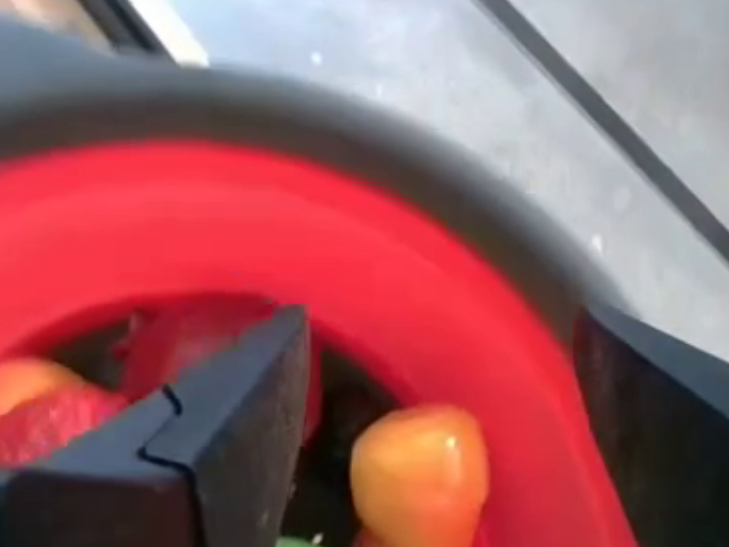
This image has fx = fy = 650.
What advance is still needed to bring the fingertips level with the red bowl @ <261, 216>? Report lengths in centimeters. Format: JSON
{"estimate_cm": 4.7}
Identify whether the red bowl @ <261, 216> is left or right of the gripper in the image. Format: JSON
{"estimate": "left"}
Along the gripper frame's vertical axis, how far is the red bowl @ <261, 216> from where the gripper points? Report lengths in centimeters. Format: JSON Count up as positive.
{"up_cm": 0.6}
